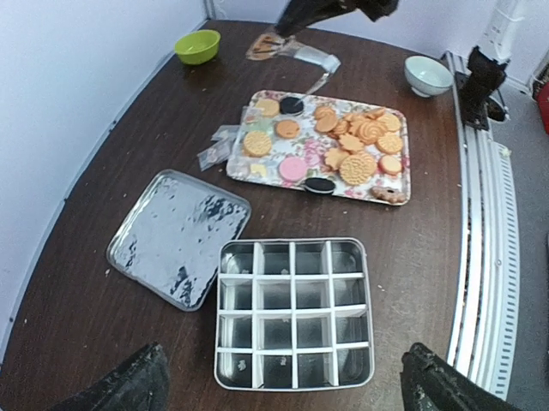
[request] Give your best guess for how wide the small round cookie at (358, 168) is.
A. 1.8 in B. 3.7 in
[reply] A
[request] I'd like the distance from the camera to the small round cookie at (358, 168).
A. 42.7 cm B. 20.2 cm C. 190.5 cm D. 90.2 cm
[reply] A
